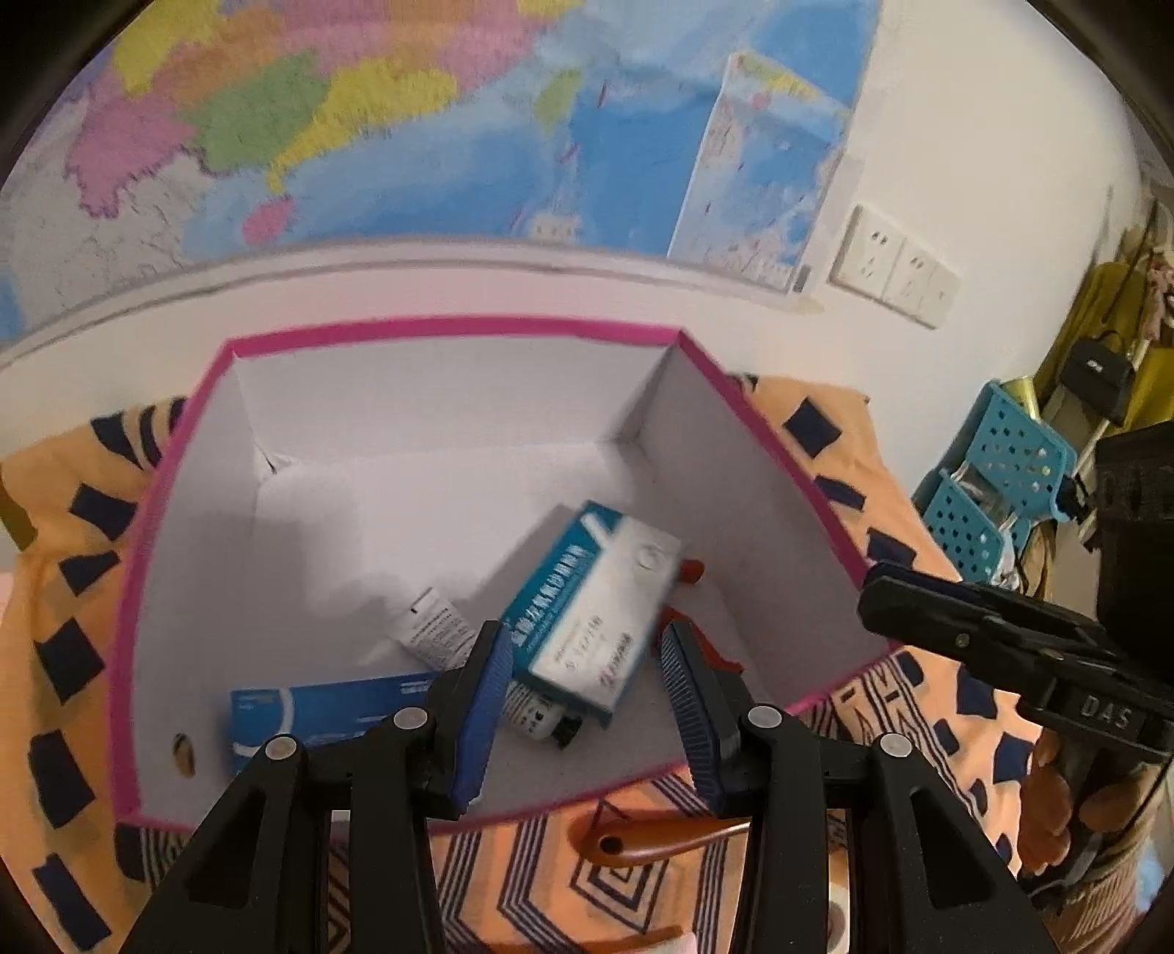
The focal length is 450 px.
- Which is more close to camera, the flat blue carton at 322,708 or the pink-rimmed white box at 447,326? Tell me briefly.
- The flat blue carton is closer to the camera.
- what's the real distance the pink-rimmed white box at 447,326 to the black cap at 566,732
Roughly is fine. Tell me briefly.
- I'd say 22 cm.
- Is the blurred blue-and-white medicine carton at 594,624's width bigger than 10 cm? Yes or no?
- No
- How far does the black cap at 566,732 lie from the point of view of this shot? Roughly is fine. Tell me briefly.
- 19 cm or so.
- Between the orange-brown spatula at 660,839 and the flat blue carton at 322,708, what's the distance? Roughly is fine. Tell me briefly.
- I get 16 cm.
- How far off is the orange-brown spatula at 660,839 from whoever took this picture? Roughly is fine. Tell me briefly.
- Roughly 16 cm from the viewpoint.
